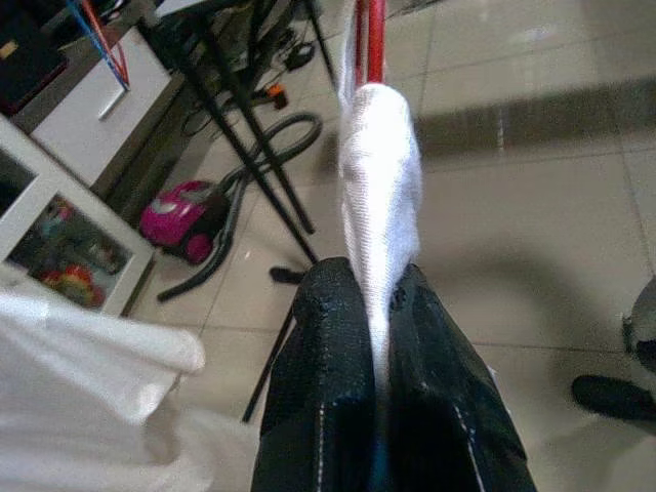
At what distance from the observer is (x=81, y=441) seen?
0.50m

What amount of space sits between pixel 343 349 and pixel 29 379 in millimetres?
479

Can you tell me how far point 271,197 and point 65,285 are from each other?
0.72 m

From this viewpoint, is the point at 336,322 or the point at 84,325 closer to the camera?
the point at 336,322

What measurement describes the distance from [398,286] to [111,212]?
135.9 cm

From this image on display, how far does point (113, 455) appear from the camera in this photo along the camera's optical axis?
53.9 centimetres

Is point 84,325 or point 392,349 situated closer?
point 392,349

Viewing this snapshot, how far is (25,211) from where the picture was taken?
3.381ft

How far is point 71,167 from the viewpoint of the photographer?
3.767 ft

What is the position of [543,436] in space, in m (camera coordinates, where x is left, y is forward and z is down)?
(-0.400, 0.776, 0.345)

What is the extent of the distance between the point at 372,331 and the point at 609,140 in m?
1.31

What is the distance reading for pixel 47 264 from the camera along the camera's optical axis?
1128 mm

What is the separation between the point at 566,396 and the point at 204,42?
3.309 ft

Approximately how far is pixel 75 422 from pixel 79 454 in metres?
0.06

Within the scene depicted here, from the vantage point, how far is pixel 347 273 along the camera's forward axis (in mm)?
75

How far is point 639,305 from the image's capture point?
1.617 feet

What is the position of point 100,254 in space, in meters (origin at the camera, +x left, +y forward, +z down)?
(0.701, 1.276, 0.012)

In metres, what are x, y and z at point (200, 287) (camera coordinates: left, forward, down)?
(0.404, 1.305, 0.115)

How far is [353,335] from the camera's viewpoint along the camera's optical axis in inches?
2.52

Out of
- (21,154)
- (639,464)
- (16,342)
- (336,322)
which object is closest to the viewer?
(336,322)

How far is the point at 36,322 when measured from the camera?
0.38 m

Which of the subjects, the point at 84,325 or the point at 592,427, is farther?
the point at 592,427

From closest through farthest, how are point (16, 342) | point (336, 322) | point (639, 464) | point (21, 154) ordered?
point (336, 322)
point (16, 342)
point (639, 464)
point (21, 154)
